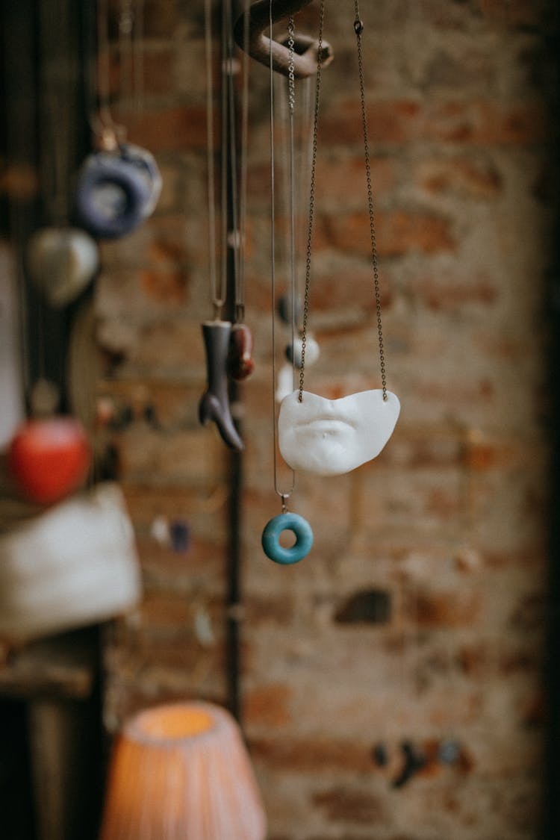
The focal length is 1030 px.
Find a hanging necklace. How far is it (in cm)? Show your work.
Position in the image: (286, 517)
Endpoints: (269, 4), (286, 563)
Span in pixels = sqrt((286 - 269)^2 + (563 - 4)^2) = 559 px
Real span ≈ 25.6 cm
Depth = focal length * real span / span in pixels = 1030 * 25.6 / 559 = 47.2 cm
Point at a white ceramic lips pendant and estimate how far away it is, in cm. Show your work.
Position in the image: (335, 430)
Endpoints: (278, 442), (398, 416)
Span in pixels = sqrt((398 - 278)^2 + (442 - 416)^2) = 123 px
Real span ≈ 5.3 cm
Depth = focal length * real span / span in pixels = 1030 * 5.3 / 123 = 44.4 cm
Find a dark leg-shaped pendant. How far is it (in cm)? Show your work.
Position in the image: (218, 383)
Endpoints: (213, 321), (228, 445)
Span in pixels = sqrt((228 - 213)^2 + (445 - 321)^2) = 125 px
Real span ≈ 6.2 cm
Depth = focal length * real span / span in pixels = 1030 * 6.2 / 125 = 51.1 cm
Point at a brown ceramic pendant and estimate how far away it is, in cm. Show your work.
Position in the image: (240, 353)
Endpoints: (240, 381), (241, 323)
Span in pixels = sqrt((241 - 240)^2 + (381 - 323)^2) = 58 px
Real span ≈ 2.8 cm
Depth = focal length * real span / span in pixels = 1030 * 2.8 / 58 = 49.7 cm
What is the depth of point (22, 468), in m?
0.739
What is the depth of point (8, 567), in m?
0.697
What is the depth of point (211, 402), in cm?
51.0
